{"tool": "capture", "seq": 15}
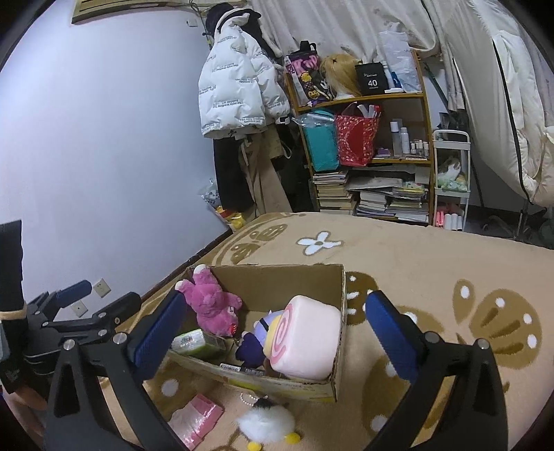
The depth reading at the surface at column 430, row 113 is 66 centimetres.
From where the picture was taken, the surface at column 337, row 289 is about 27 centimetres away.
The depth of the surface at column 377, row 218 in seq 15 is 111 centimetres.
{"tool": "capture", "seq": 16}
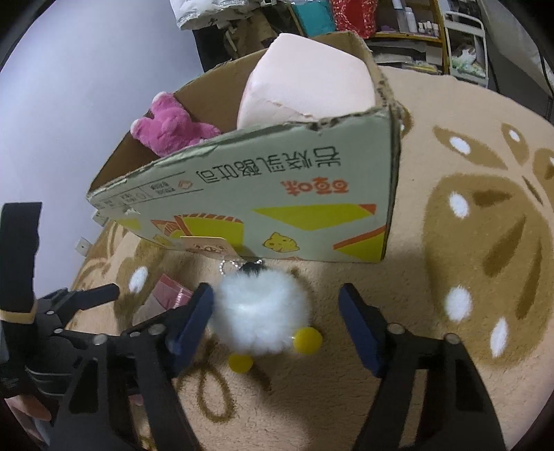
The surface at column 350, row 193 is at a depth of 8 centimetres.
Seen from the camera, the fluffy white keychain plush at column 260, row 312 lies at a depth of 11 centimetres.
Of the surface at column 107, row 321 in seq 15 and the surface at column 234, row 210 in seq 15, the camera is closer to the surface at column 107, row 321 in seq 15.
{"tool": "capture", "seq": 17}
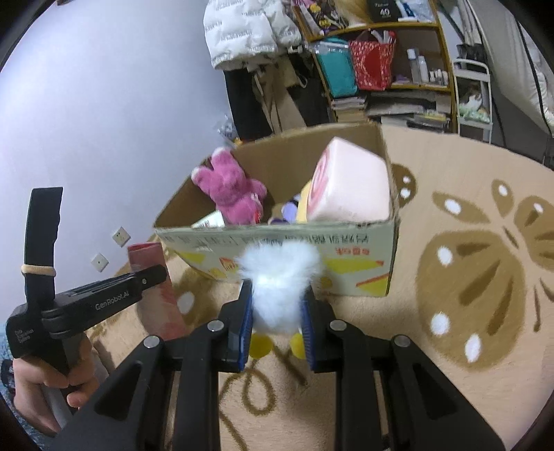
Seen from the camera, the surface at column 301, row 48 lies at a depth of 76 centimetres.
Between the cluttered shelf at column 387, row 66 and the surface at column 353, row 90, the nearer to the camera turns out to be the cluttered shelf at column 387, row 66.
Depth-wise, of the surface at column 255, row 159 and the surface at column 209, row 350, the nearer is the surface at column 209, row 350.
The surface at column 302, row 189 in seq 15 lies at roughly 134 centimetres from the camera.
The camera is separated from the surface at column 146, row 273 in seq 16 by 21 centimetres.
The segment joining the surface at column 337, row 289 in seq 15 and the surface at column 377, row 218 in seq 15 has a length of 98 centimetres.
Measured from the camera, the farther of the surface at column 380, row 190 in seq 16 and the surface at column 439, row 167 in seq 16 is the surface at column 439, row 167 in seq 16.
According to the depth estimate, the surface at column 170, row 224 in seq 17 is 24 centimetres from the camera.
